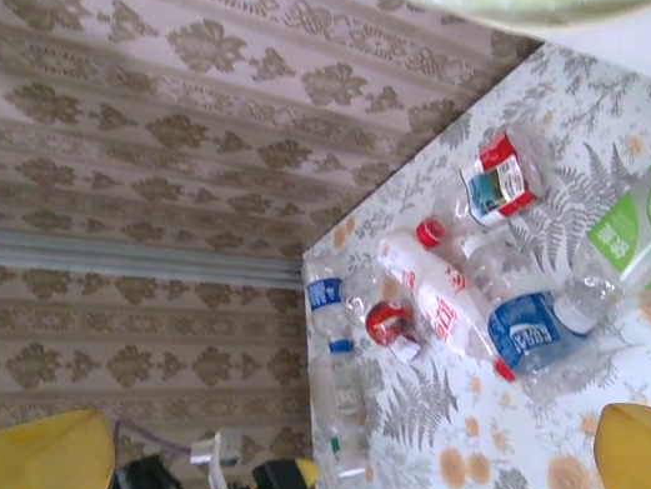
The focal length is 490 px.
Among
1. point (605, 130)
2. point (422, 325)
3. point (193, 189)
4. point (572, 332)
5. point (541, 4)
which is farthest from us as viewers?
point (193, 189)

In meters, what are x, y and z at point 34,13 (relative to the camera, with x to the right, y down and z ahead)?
(-0.246, -0.196, 0.421)

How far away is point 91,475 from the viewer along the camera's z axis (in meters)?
0.09

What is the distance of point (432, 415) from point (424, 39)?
1.331ft

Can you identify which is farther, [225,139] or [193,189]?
[193,189]

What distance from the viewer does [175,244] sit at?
0.87 meters

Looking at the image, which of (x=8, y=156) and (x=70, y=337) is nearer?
(x=8, y=156)

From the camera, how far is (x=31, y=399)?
73.6 cm

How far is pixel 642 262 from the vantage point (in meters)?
0.31

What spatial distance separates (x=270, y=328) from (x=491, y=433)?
1.778 ft

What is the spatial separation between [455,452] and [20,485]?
515 millimetres

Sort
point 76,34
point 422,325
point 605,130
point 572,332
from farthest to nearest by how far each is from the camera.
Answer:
point 422,325
point 76,34
point 605,130
point 572,332

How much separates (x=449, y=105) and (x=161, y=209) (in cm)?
44.7

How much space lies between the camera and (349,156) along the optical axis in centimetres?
65.0

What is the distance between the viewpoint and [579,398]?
0.39 metres

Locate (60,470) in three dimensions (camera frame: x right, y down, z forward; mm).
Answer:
(-43, 37, 81)

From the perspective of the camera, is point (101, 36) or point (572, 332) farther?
point (101, 36)

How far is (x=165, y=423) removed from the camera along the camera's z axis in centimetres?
80.0

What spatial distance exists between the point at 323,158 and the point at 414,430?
36.2 cm

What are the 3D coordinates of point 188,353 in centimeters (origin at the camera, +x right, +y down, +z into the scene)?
(-23.8, 18.9, 85.8)

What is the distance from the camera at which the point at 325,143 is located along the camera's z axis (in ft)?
2.03

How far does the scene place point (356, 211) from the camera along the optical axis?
30.48 inches

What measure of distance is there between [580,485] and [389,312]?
0.27m
